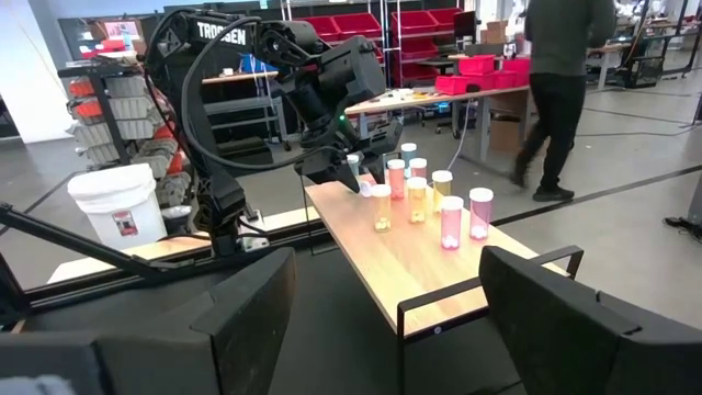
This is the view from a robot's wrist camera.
Input: Does reaching the pink bottle seen at <480, 193> mean moving the hand left or right?
Output: Right
Input: In the direction the fingers point, how far is the pink bottle seen at <480, 193> ahead of the jaws? I need it in meters.
Output: 0.308 m
